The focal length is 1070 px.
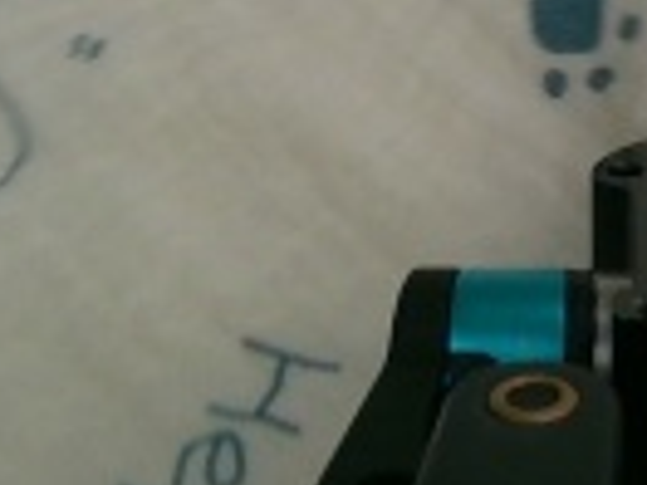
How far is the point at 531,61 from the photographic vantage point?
0.121 meters

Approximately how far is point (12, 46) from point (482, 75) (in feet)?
0.181

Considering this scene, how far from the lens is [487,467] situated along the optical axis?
0.063 m

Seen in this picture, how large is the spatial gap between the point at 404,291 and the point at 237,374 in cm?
3.4

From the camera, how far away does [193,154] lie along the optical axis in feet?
0.411

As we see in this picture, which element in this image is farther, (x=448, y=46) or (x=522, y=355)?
(x=448, y=46)

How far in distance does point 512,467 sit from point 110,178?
0.074m

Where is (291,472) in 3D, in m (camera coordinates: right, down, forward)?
(-0.002, 0.022, 0.109)

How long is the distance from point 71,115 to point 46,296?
2.2cm

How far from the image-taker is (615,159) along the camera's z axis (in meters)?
0.108

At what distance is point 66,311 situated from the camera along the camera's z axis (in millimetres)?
121

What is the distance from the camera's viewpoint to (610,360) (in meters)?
0.075

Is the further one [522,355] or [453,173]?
[453,173]

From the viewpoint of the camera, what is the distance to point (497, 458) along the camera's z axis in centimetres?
6.4

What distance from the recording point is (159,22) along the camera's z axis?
0.437 ft

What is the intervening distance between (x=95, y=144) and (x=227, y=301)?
2.5 centimetres

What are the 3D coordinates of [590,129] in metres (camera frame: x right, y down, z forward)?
(0.030, -0.013, 0.116)

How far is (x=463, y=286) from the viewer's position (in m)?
0.084

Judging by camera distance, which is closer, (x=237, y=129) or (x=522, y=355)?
(x=522, y=355)

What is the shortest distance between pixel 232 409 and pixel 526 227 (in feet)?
0.115

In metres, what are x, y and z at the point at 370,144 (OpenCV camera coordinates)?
(0.006, -0.011, 0.121)
